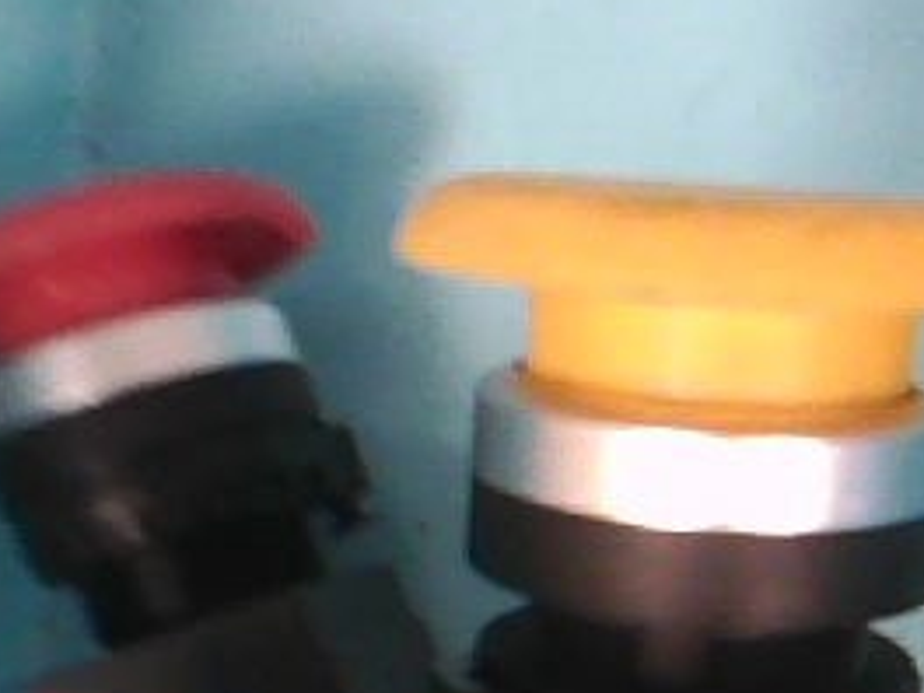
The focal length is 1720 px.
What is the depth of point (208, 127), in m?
0.195
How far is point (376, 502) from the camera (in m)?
0.192
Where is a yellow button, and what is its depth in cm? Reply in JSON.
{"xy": [708, 299], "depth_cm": 9.2}
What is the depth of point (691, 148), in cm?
19.1
